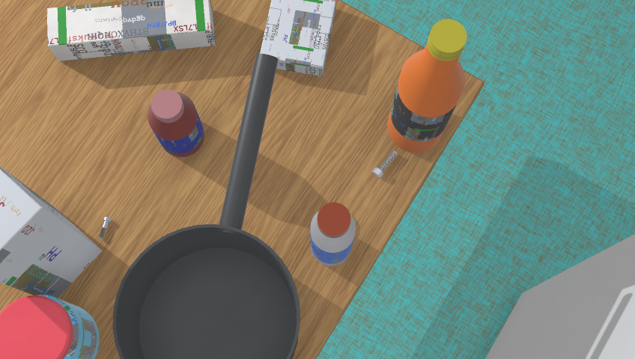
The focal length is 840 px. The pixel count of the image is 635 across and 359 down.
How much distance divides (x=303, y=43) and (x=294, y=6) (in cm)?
4.4

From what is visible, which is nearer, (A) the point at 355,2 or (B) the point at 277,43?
(B) the point at 277,43

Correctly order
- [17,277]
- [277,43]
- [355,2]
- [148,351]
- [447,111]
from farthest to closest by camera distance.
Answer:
[355,2] → [277,43] → [148,351] → [447,111] → [17,277]

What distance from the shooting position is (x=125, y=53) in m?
0.923

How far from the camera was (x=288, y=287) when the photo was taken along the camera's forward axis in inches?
32.78

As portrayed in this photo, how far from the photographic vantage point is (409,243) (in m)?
1.694

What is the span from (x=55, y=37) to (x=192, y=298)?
31.2 cm

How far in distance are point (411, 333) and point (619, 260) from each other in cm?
63.6

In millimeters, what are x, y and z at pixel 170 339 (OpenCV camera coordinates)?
(-148, 161, 842)

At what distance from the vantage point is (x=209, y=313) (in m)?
0.849

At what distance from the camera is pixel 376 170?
2.899ft

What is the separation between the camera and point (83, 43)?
0.886 metres

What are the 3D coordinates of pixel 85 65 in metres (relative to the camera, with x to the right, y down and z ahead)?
(-0.255, -0.126, 0.923)

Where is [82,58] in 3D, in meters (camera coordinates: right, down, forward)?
(-0.259, -0.133, 0.924)

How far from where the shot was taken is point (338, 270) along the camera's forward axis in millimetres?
865

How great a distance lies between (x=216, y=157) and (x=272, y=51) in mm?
129

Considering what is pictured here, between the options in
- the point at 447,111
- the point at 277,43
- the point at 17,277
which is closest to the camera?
the point at 17,277

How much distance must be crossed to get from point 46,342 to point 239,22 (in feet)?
1.326

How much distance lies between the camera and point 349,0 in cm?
183.3

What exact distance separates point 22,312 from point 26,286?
26 millimetres

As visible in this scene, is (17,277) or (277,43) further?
(277,43)

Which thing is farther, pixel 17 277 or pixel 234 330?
pixel 234 330

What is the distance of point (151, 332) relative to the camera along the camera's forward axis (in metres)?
0.844
